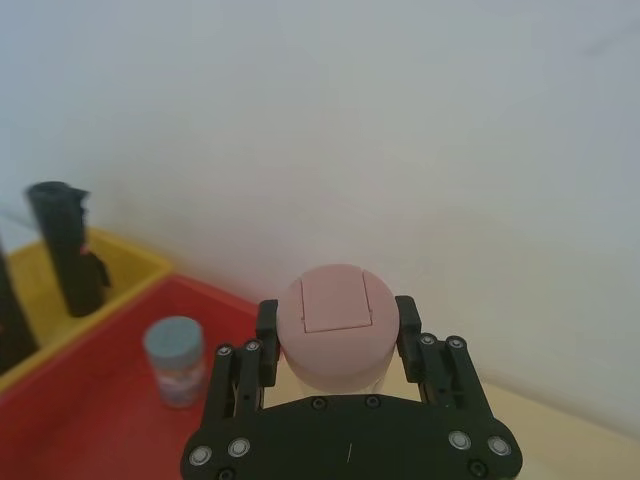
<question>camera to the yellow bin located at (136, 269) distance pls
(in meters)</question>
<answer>I'd estimate 0.479 m.</answer>
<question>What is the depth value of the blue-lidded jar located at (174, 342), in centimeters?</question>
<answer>The blue-lidded jar located at (174, 342) sits about 34.7 cm away.</answer>
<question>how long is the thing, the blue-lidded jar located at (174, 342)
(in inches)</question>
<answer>Around 3.5 in long.</answer>
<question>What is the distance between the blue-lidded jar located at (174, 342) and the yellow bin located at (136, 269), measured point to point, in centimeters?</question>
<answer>Straight line: 17.2 cm.</answer>
